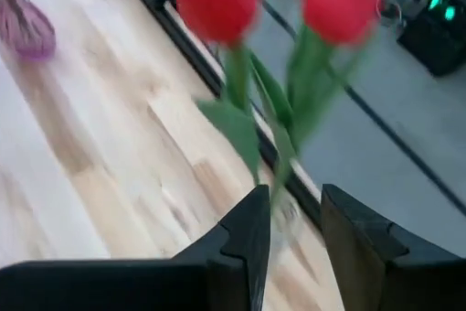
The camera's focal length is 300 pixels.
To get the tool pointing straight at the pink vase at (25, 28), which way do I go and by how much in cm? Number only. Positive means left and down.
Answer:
[+31.6, -6.7]
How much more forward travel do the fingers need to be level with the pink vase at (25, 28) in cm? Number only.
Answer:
29.8
